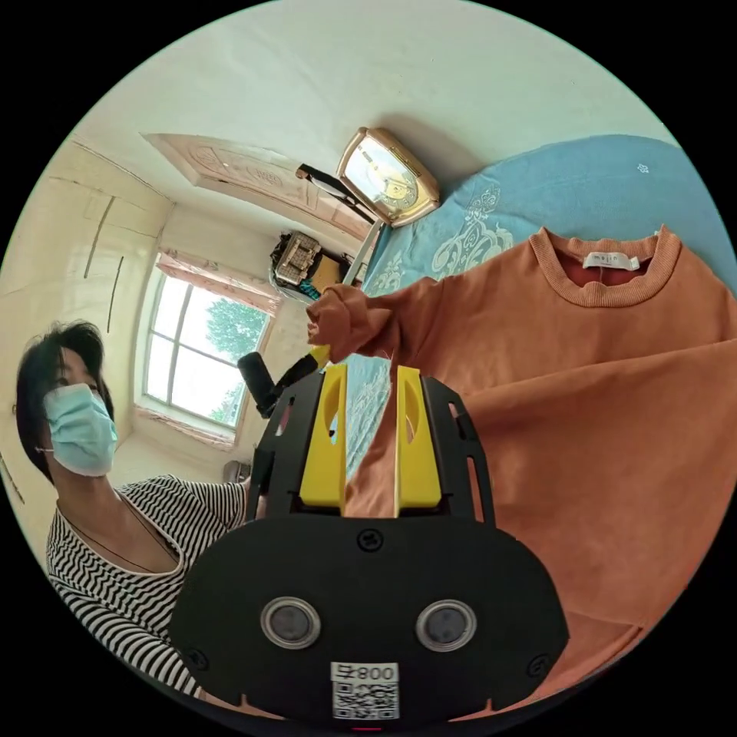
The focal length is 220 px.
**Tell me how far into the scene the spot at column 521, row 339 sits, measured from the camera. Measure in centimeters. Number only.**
28.0

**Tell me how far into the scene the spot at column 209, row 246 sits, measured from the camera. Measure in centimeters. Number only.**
242.7

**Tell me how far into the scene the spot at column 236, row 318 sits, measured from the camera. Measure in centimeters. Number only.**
317.6

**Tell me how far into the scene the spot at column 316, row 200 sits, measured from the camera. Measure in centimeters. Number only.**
142.7

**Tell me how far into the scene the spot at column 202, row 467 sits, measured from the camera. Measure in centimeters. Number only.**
362.8

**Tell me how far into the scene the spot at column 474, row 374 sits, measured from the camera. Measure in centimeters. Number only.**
34.6

